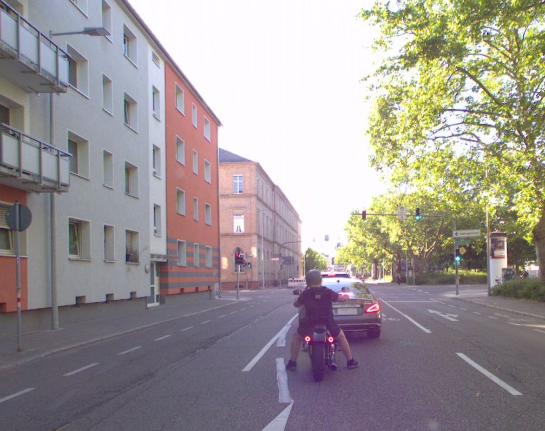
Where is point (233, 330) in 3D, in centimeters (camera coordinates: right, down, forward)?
(-106, 330, 1297)

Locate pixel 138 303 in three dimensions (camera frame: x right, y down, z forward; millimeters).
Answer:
(-5597, 3784, 19993)

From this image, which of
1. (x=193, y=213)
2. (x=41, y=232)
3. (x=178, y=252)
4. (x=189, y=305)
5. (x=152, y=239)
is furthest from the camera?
(x=193, y=213)

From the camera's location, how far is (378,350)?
839 centimetres

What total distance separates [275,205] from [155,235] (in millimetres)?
40986

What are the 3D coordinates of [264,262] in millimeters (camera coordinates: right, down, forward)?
(-622, 5648, 54412)

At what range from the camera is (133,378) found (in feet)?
23.8

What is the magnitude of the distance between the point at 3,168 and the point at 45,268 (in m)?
3.78

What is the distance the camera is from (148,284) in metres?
20.7

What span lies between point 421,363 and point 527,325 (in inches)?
280

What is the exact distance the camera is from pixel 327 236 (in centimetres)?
5188

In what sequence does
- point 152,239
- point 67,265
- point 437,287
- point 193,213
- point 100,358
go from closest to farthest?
point 100,358
point 67,265
point 152,239
point 193,213
point 437,287

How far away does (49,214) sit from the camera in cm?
1440

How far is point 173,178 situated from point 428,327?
16.5 m

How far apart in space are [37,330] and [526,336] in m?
13.2

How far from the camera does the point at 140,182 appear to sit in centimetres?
2074

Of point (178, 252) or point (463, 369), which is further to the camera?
point (178, 252)

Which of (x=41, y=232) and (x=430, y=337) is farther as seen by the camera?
(x=41, y=232)

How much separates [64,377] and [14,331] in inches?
249

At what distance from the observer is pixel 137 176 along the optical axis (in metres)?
20.5

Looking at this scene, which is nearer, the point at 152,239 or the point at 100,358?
the point at 100,358

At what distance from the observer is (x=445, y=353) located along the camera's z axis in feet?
25.9

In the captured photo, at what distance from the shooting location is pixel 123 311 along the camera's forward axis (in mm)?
18811
